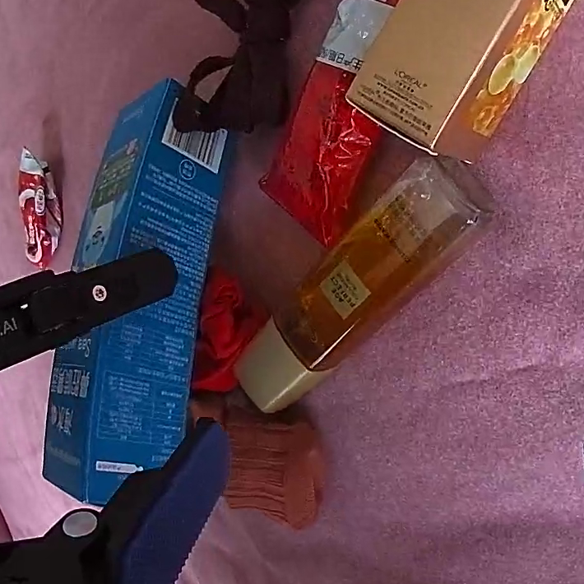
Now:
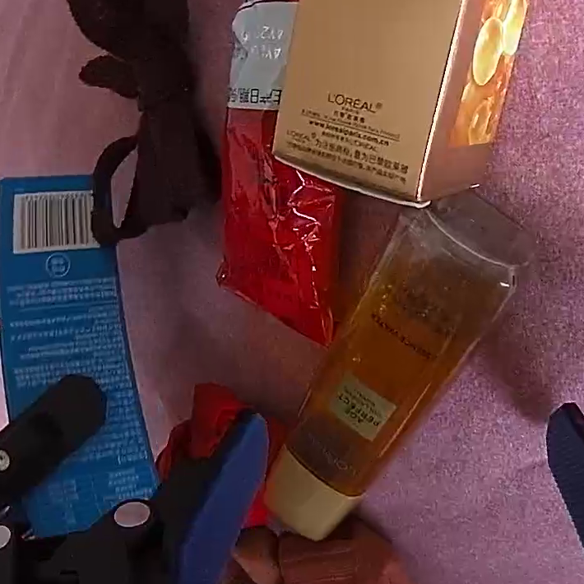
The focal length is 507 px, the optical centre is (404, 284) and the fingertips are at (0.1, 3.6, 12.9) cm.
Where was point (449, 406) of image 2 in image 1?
[403, 323]
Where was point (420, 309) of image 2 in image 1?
[411, 225]
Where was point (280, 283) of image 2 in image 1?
[310, 195]
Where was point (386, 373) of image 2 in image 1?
[373, 266]
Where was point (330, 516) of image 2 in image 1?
[284, 390]
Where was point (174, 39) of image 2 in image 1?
out of view
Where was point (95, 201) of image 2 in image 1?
[179, 101]
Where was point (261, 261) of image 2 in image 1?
[300, 176]
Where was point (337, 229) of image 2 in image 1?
[366, 165]
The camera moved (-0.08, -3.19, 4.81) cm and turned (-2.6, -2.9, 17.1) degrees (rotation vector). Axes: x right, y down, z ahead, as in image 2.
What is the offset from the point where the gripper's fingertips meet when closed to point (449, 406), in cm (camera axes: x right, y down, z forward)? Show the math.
Same point in image 1: (403, 323)
Lens distortion: small
Without the rotation = (403, 323) rotated by (2.6, 2.9, -17.1) degrees = (436, 295)
Shift in y = 295 - 406 = -111 px
Pixels from centre = 295 - 284 = 11 px
Depth = (focal length * move down - pixels from centre * move ahead) / shift = (507 * (-3.19) - 11 * 4.81) / (-111) = (-1617.33 - 52.91) / (-111) = -1670.24 / (-111) = 15.0 cm
Right of the camera = (x - centre x) * depth / focal length = (449 - 404) * 15.0 / 507 = 1.3 cm
Down from the camera = (y - centre y) * depth / focal length = (406 - 284) * 15.0 / 507 = 3.6 cm
Offset = (right, down, depth) - fingertips = (1.3, 3.6, 15.0) - (0.1, 3.6, 12.9) = (1.2, 0.0, 2.1) cm
If I closed now, would that point be between the fingertips? no
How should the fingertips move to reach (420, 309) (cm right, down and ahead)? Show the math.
Same point in image 1: (411, 225)
Lens distortion: small
Without the rotation = (411, 225) rotated by (2.6, 2.9, -17.1) degrees = (415, 199)
Shift in y = 199 - 309 = -110 px
Pixels from centre = 199 - 284 = -85 px
Depth = (focal length * move down - pixels from centre * move ahead) / shift = (507 * (-3.19) - (-85) * 4.81) / (-110) = (-1617.33 - (-408.85)) / (-110) = -1208.48 / (-110) = 11.0 cm
Right of the camera = (x - centre x) * depth / focal length = (420 - 404) * 11.0 / 507 = 0.3 cm
Down from the camera = (y - centre y) * depth / focal length = (309 - 284) * 11.0 / 507 = 0.5 cm
Offset = (right, down, depth) - fingertips = (0.3, 0.5, 11.0) - (0.1, 3.6, 12.9) = (0.2, -3.1, -1.9) cm
If I closed now, would that point be between the fingertips? no
